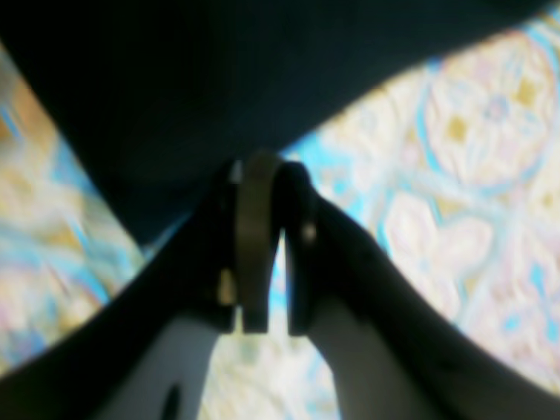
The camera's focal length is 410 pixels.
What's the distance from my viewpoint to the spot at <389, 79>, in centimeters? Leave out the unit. 19.9
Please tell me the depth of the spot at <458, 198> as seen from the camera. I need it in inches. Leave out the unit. 8.7
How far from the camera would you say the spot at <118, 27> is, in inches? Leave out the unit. 6.5
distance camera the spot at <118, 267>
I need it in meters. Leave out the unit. 0.186
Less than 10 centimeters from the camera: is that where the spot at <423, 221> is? No.
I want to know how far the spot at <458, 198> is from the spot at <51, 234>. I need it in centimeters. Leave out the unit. 20.2
